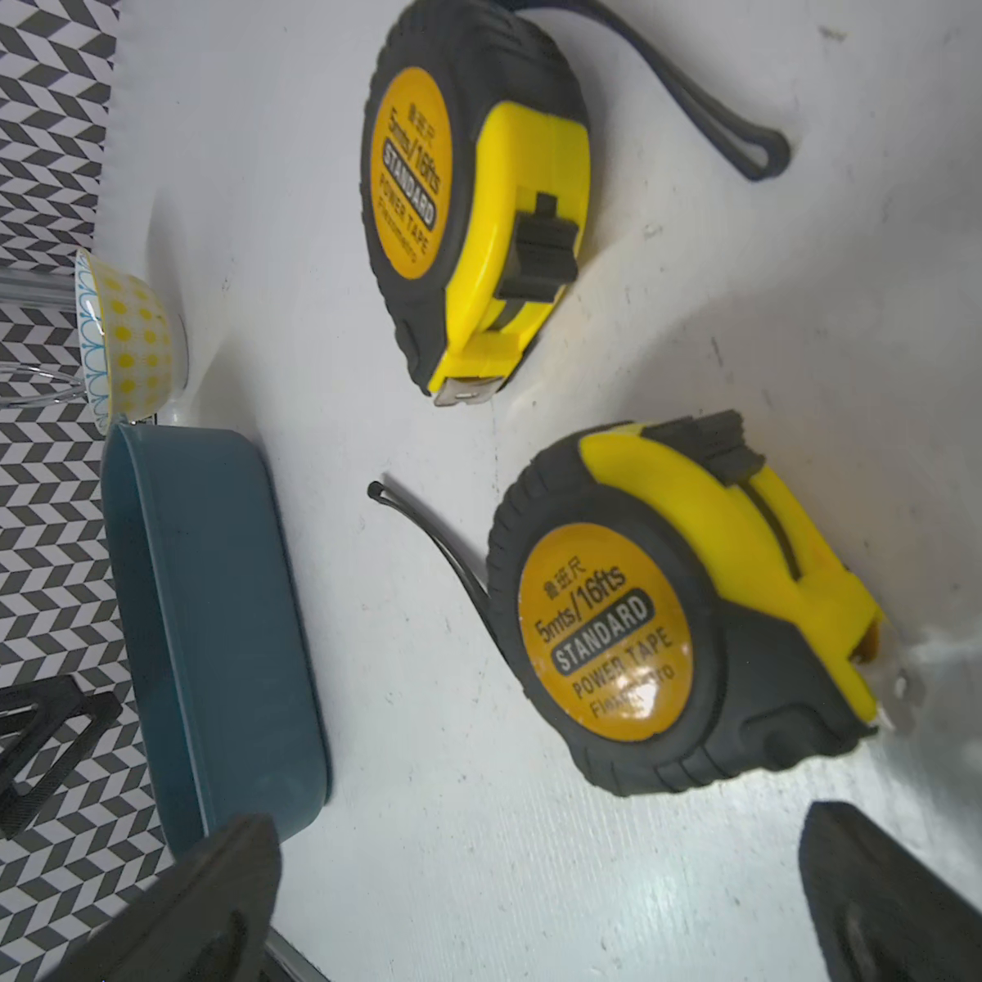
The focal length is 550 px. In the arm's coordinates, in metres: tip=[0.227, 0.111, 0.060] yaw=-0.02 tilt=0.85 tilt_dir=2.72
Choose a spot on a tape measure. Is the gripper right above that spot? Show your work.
Tape measure: pixel (673, 608)
Where the gripper would land: (600, 767)
Offset right in the picture ≈ 0.015 m
Offset up in the picture ≈ 0.036 m
Picture right, in the arm's axes = (cos(yaw), sin(yaw)) = (cos(-0.02), sin(-0.02)) = (1.000, -0.020)
Picture up, in the arm's axes = (-sin(yaw), cos(yaw)) = (0.020, 1.000)
Move = offset right × picture right + offset up × picture up = 0.015 × (1.000, -0.020) + 0.036 × (0.020, 1.000) = (0.016, 0.036) m
Target = tip + move = (0.227, 0.111) + (0.016, 0.036) = (0.243, 0.147) m
Distance to move = √(0.016² + 0.036²) = 0.039 m
Lined up (within 0.02 m)? 0.039 ≥ 0.02, so no
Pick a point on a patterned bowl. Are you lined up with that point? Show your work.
Patterned bowl: pixel (132, 345)
Where the gripper would land: (600, 767)
Offset right in the picture ≈ -0.373 m
Offset up in the picture ≈ 0.104 m
Picture right, in the arm's axes = (cos(yaw), sin(yaw)) = (cos(-0.02), sin(-0.02)) = (1.000, -0.020)
Picture up, in the arm's axes = (-sin(yaw), cos(yaw)) = (0.020, 1.000)
Move = offset right × picture right + offset up × picture up = -0.373 × (1.000, -0.020) + 0.104 × (0.020, 1.000) = (-0.371, 0.111) m
Target = tip + move = (0.227, 0.111) + (-0.371, 0.111) = (-0.144, 0.222) m
Distance to move = √((-0.371)² + 0.111²) = 0.387 m
Lined up (within 0.02 m)? 0.387 ≥ 0.02, so no
